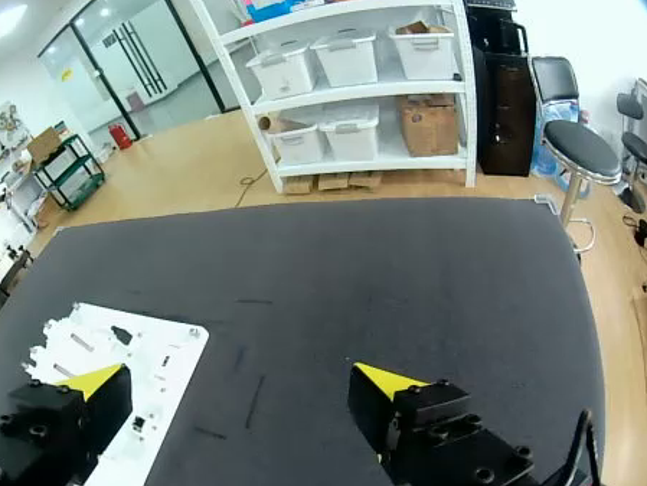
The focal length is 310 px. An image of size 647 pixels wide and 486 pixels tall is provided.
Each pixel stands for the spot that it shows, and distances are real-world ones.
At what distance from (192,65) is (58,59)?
1.834 meters

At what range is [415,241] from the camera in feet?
1.217

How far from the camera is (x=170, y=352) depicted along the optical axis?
28.6cm

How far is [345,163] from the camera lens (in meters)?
1.499

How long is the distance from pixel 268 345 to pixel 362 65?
1.220m

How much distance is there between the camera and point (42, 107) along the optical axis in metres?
2.212

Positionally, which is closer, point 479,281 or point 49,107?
point 479,281

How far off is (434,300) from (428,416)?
25.6 cm

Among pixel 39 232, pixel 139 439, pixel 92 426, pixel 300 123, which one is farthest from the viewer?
pixel 39 232

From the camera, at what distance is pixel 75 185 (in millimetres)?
2430

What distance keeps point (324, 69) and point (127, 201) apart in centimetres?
189.3

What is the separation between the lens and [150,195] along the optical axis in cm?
205.8

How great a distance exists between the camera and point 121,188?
7.667ft

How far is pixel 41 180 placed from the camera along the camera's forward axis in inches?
83.53

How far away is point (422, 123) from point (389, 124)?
1.229 ft

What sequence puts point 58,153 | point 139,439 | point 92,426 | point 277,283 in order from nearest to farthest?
point 92,426 < point 139,439 < point 277,283 < point 58,153

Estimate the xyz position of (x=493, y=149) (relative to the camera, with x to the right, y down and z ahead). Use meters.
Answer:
(0.868, -0.462, 1.298)

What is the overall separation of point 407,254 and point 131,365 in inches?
14.46

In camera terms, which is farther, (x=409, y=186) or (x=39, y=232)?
(x=39, y=232)

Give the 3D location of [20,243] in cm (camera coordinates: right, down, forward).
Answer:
(-332.0, -7.5, 215.3)

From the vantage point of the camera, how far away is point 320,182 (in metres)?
1.623

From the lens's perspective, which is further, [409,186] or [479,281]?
[409,186]

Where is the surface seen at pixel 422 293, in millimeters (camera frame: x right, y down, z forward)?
(110, 52, 319)
